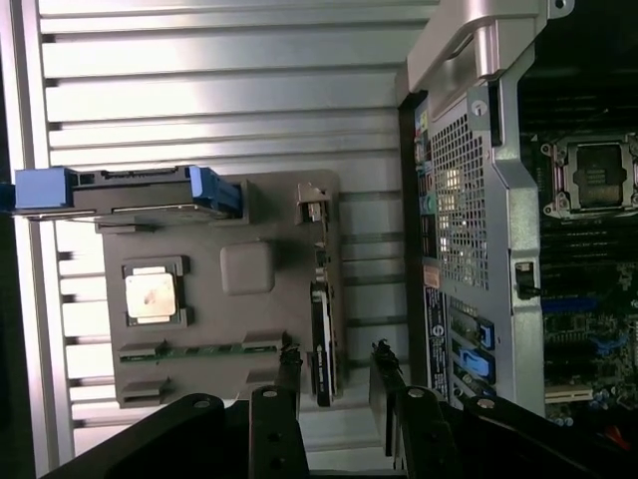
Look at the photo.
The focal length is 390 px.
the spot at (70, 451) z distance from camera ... 37.3 centimeters
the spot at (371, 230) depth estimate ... 37.3 centimeters
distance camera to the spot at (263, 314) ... 36.6 centimeters
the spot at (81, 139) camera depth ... 36.2 centimeters
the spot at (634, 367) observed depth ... 36.7 centimeters
